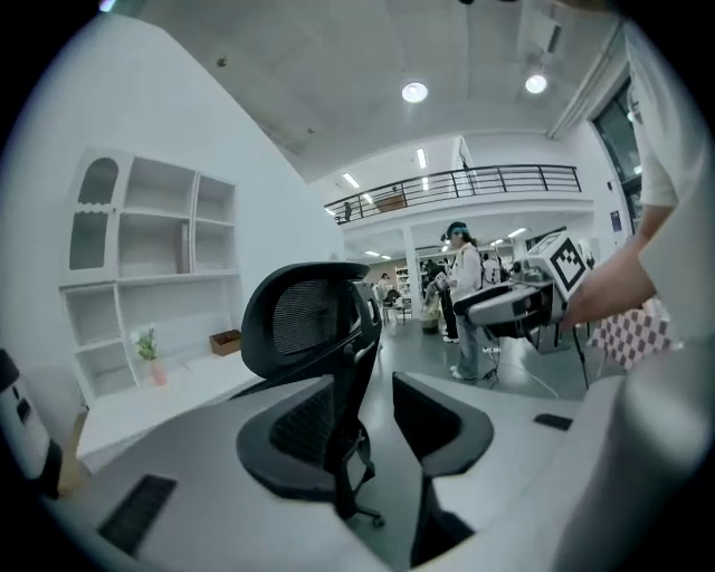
camera depth of the chair located at (317, 331): 28 centimetres
camera range gap the spot at (305, 154) over the spot at (249, 276): 394 centimetres
the chair located at (317, 331) distance from the spot at (288, 250): 142 centimetres
foreground pick, the spot at (298, 245) vs the spot at (451, 179): The spot at (298, 245)
